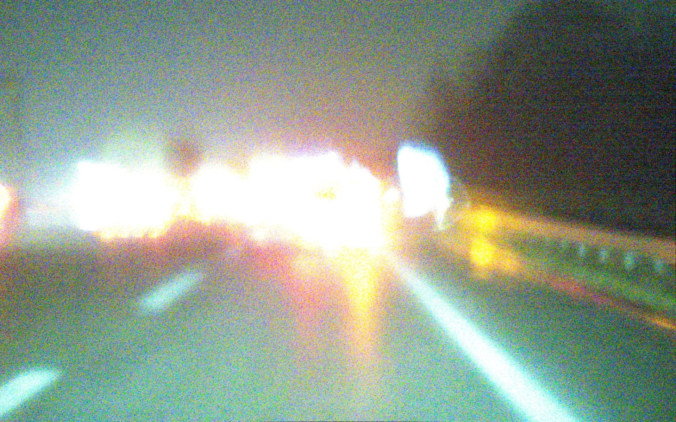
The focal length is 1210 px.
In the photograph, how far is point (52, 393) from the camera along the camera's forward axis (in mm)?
9008

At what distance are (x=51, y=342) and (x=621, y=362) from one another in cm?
535

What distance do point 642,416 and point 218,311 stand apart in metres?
7.41

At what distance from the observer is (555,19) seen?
51.8 metres

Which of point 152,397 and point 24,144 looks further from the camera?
point 24,144

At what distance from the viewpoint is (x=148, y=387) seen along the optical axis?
9.16m

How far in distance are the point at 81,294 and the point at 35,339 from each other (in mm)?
5139

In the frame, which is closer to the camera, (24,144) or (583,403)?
(583,403)

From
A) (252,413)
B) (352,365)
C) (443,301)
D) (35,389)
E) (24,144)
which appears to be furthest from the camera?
(24,144)

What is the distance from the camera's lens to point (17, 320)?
527 inches

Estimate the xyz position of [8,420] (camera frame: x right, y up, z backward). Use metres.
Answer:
(-2.20, -1.43, -8.12)

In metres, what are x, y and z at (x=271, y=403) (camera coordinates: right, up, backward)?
(-0.45, -1.38, -8.52)

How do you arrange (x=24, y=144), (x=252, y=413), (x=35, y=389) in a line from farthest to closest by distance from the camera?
(x=24, y=144)
(x=35, y=389)
(x=252, y=413)

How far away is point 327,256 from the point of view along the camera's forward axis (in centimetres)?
2656

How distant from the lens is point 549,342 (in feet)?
40.2

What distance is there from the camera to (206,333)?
12.4 m

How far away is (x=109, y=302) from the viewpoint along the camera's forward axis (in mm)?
15736

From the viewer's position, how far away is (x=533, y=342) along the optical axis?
39.5ft

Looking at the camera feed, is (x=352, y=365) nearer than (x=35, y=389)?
No

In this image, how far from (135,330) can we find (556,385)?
16.8 ft

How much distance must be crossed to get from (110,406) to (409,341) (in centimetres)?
434

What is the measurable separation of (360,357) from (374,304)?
200 inches

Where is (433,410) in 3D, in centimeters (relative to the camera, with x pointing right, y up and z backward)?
(67, -139, -830)
